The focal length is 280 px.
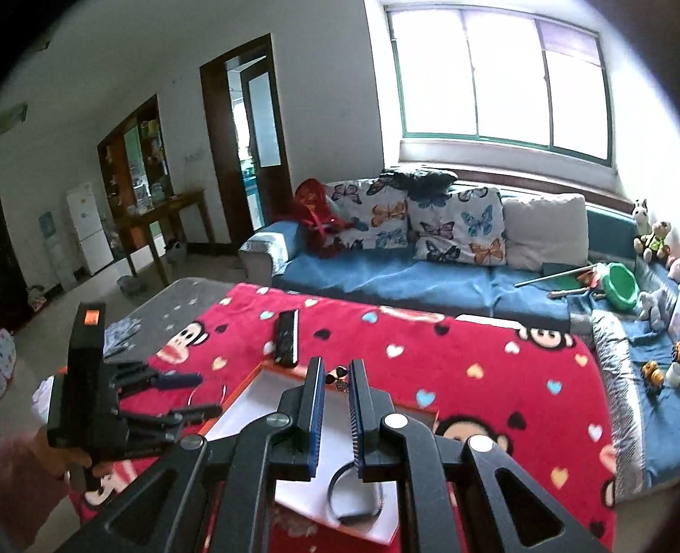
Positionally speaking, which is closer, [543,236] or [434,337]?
[434,337]

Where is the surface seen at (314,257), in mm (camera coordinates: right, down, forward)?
(-151, -112, 1659)

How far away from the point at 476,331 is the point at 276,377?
0.377 metres

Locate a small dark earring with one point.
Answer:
(338,378)

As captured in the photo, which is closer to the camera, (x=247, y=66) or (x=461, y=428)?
(x=461, y=428)

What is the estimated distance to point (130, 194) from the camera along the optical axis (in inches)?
139.53

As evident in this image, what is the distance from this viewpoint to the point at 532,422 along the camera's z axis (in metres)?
0.290

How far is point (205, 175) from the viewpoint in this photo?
8.064ft

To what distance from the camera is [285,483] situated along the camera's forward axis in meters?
0.271

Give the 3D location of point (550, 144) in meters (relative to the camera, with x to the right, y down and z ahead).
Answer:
(1.820, -1.172, 1.706)

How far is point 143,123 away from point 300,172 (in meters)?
2.536

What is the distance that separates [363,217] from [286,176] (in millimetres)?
838

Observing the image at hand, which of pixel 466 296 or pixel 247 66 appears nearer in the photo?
pixel 466 296

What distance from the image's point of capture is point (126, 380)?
0.201 metres

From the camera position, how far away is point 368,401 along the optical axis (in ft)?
0.279

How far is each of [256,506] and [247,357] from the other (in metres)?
0.488

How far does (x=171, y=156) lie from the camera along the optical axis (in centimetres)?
250.9

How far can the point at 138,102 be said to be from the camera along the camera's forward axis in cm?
229.0
